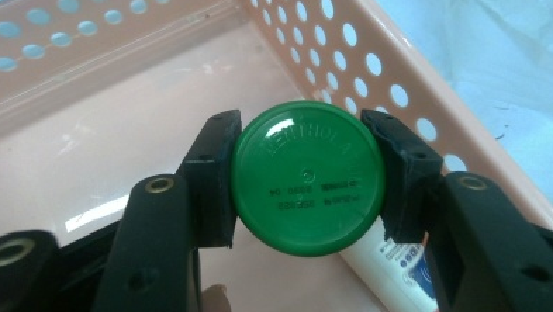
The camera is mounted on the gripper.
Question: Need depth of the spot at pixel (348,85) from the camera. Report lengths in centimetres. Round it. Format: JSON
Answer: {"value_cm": 13}

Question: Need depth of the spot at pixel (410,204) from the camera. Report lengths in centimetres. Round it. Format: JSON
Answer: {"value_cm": 7}

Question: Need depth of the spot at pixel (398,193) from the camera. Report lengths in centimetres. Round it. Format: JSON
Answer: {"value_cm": 7}

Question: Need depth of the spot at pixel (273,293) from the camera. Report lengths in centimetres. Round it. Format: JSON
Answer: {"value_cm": 15}

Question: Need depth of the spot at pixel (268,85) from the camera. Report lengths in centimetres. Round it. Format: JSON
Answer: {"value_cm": 18}

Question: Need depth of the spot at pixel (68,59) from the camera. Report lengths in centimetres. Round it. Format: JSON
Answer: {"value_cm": 18}

